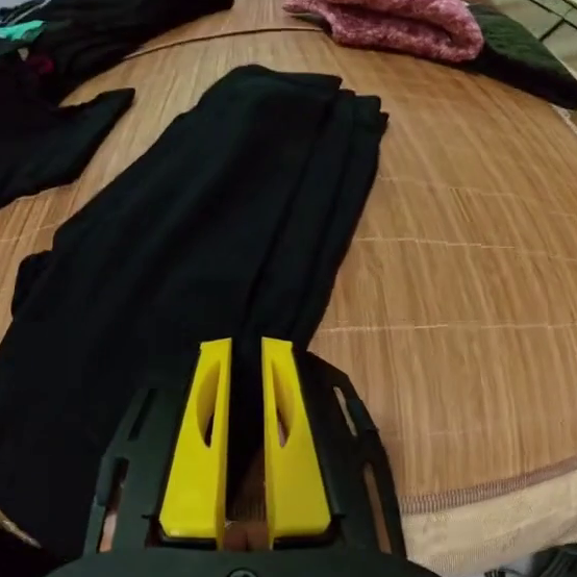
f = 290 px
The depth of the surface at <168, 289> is 200 mm.
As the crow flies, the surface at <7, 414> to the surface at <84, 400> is 81 mm.
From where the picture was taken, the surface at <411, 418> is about 168 mm away.
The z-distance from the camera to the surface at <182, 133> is 287 mm.
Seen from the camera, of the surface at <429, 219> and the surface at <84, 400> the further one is the surface at <429, 219>.
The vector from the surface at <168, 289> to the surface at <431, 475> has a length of 222 mm.
